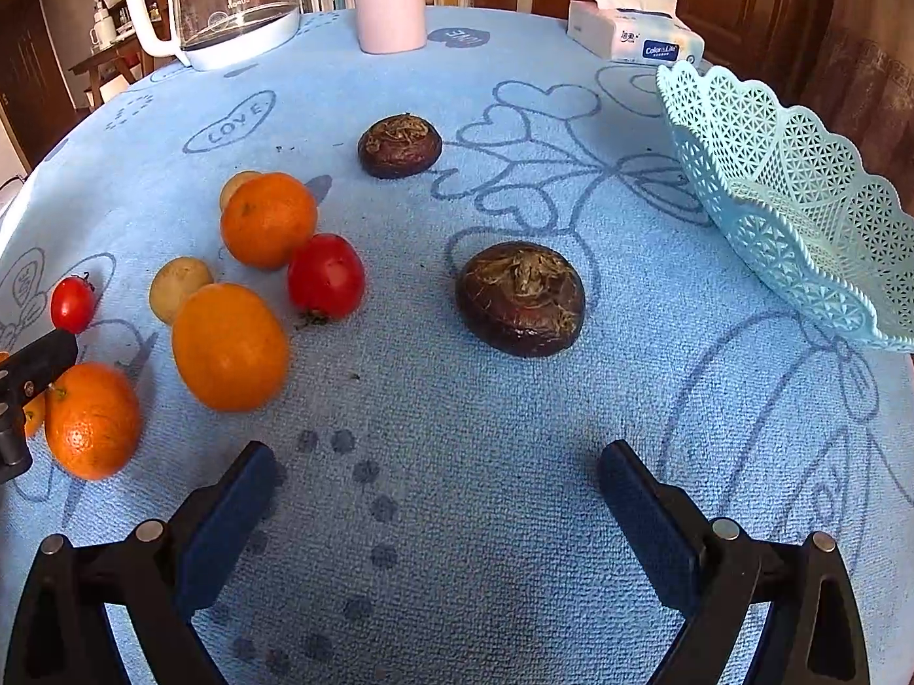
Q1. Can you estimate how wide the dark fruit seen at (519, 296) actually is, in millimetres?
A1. 42 mm.

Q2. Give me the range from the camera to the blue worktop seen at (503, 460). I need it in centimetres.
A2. 11.1 cm.

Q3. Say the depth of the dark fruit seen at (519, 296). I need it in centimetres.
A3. 11.8 cm.

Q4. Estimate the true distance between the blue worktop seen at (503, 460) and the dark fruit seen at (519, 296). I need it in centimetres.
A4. 4.9 cm.

